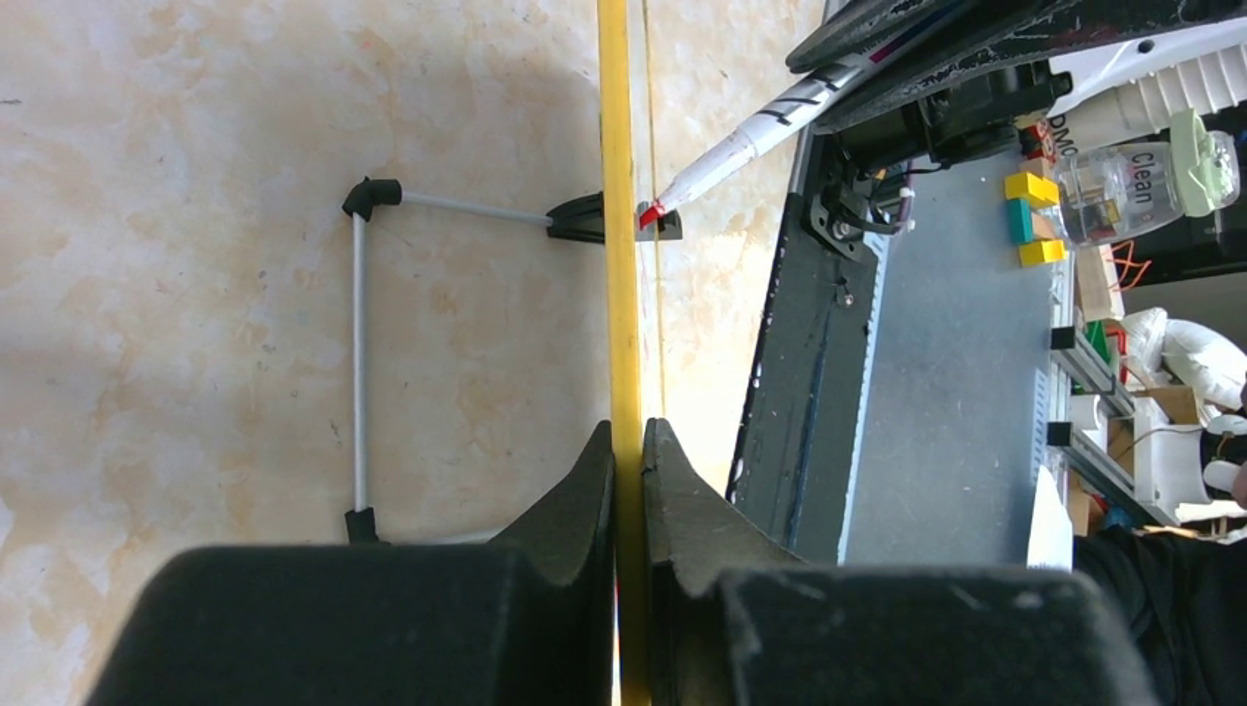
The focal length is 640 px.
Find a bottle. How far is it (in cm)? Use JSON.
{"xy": [1135, 184], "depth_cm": 74.9}
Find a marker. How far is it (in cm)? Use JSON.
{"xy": [819, 88], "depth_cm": 16.0}
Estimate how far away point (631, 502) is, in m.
0.108
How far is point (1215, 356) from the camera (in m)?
2.451
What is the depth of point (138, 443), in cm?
21.1
